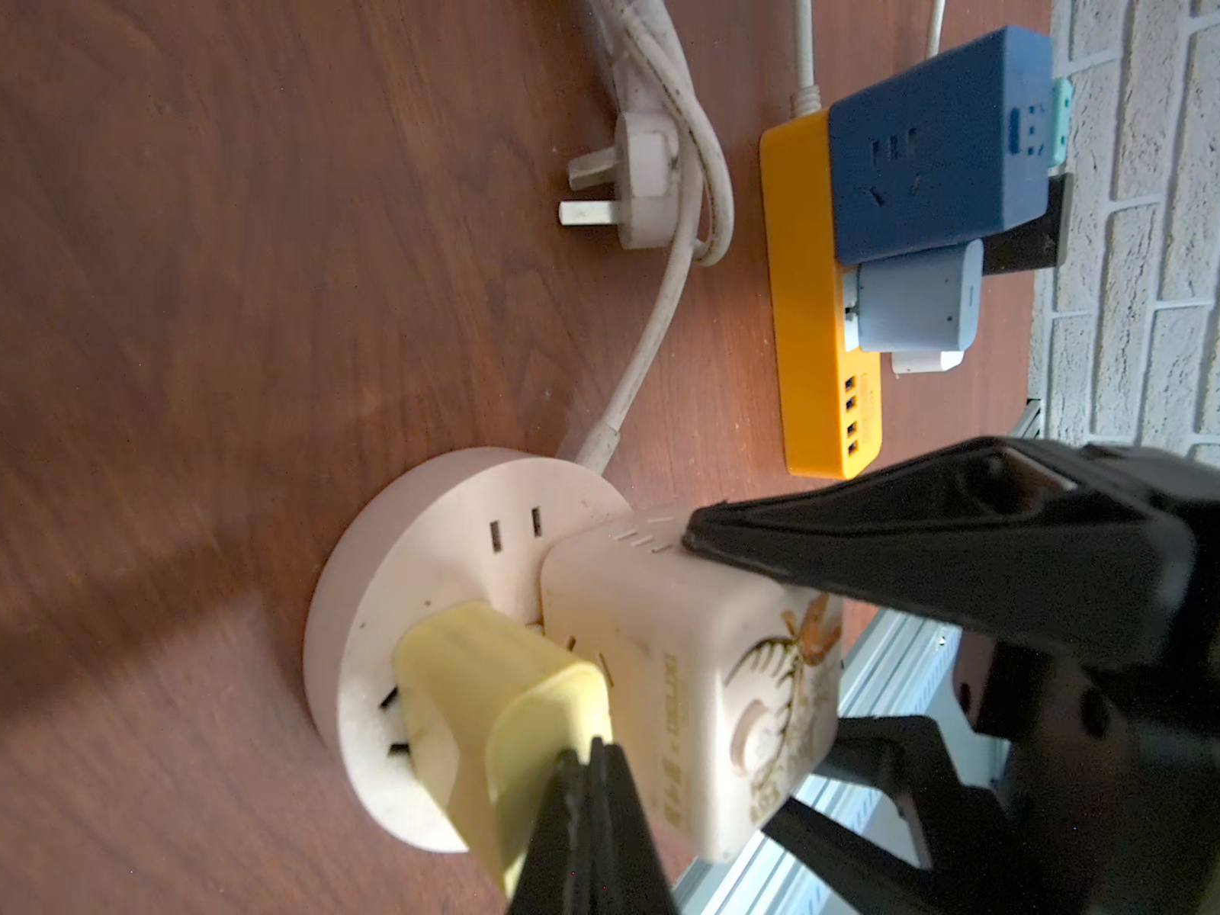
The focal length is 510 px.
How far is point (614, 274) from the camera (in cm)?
17.5
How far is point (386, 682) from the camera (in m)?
0.11
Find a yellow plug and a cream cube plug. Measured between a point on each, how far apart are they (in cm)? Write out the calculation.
Yellow plug: at (496, 680), depth ≈ 8.9 cm
Cream cube plug: at (695, 680), depth ≈ 10.2 cm
Difference in the image plane ≈ 3.8 cm
Depth difference = 10.2 - 8.9 = 1.3 cm
Total distance = sqrt(difference in the image plane^2 + depth difference^2) = sqrt(3.8^2 + 1.3^2) = 4.0 cm
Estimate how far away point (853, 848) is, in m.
0.13
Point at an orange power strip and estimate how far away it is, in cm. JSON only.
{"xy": [814, 380], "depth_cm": 24.3}
